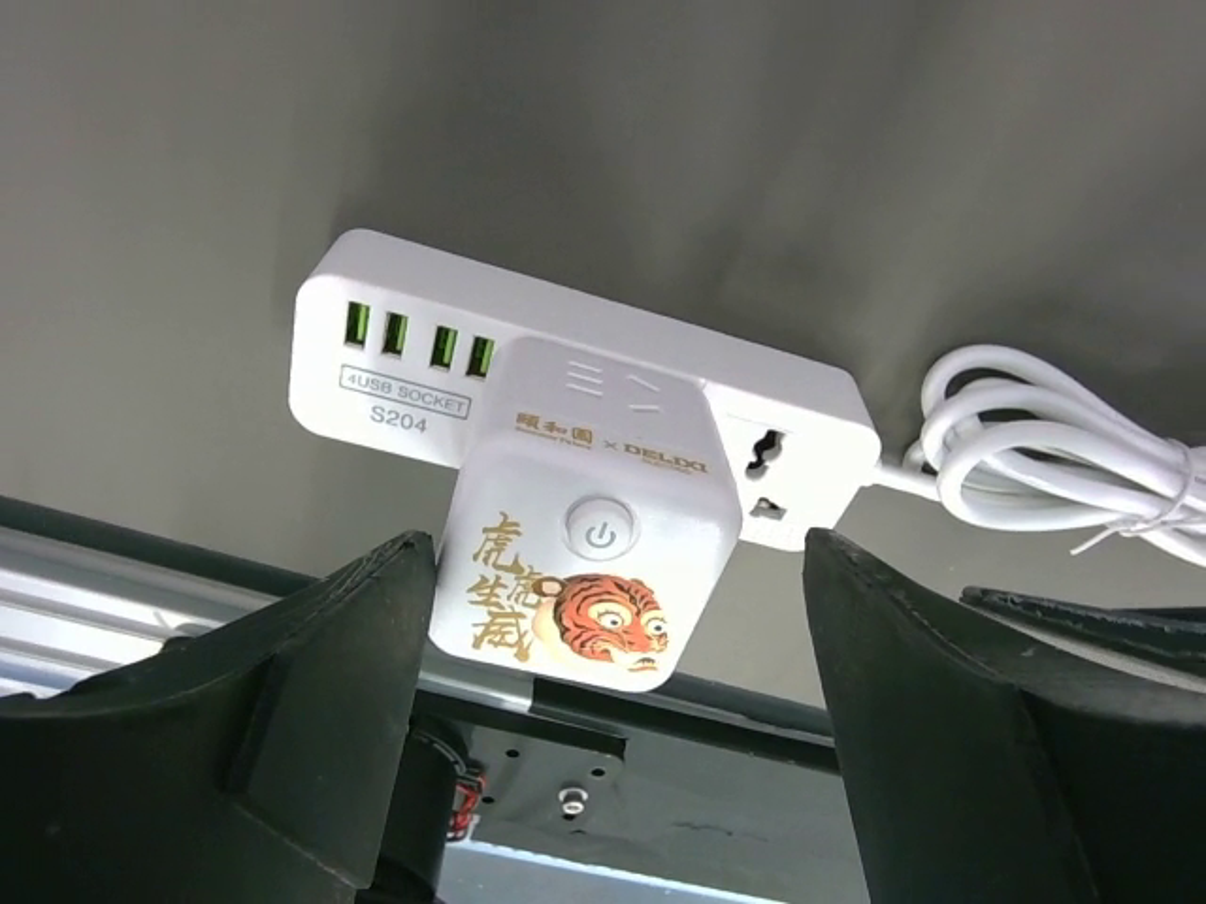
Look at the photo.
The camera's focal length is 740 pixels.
Prompt: If you tore the picture into two strips with a vertical tear separating the white tiger-printed cube plug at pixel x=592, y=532 from the long white power strip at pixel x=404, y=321, which strip would the white tiger-printed cube plug be on, the right or left strip? Format: JSON
Response: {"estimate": "right"}

Prompt: To drag a selection box from the center of the long white power strip to the center of the white tiger-printed cube plug in top-origin pixel coordinates, would the y displacement be negative or positive? Format: JSON
Response: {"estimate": "positive"}

Prompt: To get the long white power strip out of the picture by the longest sideways route, do I slide it left or right? Format: JSON
Response: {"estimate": "right"}

